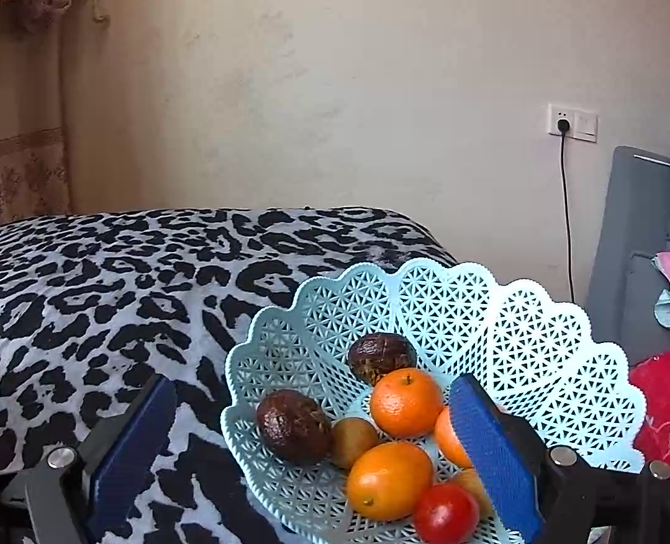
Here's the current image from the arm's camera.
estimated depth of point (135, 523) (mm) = 135
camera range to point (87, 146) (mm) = 994
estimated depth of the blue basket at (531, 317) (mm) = 236
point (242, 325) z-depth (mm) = 290
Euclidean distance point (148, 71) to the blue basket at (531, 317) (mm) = 1130
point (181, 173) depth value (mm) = 1021
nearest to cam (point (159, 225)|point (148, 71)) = point (159, 225)
